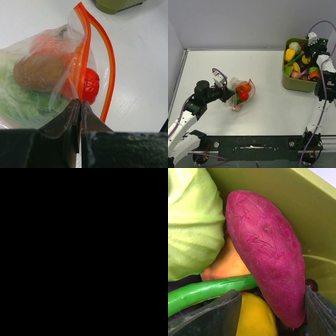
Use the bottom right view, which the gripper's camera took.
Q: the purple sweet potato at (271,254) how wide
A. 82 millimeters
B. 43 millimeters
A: B
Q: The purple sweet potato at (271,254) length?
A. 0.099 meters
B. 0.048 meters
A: A
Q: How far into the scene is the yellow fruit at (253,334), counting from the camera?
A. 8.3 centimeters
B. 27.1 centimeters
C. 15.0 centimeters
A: C
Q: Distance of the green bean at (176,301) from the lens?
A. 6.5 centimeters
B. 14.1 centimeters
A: B
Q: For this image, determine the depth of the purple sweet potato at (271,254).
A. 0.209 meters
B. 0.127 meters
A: B
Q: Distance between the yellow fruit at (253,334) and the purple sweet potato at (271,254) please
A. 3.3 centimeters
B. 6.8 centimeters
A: B
